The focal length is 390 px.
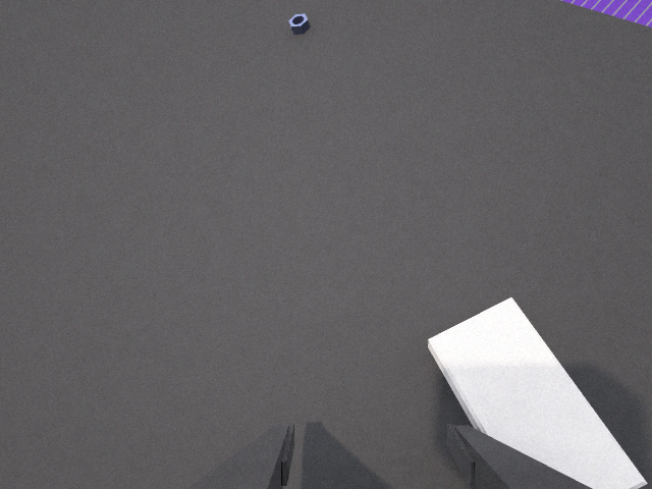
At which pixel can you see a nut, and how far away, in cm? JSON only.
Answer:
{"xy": [299, 23], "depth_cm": 21.8}

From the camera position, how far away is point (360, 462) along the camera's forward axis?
12.2cm

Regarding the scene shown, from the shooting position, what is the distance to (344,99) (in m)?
0.188

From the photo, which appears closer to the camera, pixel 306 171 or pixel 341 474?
pixel 341 474

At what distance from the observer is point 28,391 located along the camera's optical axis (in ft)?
0.525

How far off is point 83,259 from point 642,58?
0.259 metres

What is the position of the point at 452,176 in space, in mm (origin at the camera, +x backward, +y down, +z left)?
(-157, -27, -51)

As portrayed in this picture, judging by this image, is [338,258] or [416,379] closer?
[416,379]

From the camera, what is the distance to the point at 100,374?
6.14 inches

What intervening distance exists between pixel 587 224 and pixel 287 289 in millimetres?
111

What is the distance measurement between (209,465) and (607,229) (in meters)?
0.158

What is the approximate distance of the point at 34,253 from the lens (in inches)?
7.55

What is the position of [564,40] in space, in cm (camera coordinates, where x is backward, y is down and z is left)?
(-17.3, -9.0, -10.6)

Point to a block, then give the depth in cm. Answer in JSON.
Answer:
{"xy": [529, 397], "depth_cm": 10.6}

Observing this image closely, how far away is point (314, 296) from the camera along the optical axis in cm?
14.9

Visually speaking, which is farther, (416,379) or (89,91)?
(89,91)

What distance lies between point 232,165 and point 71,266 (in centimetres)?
8.9

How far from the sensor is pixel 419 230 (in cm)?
15.1

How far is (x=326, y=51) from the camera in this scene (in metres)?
0.205
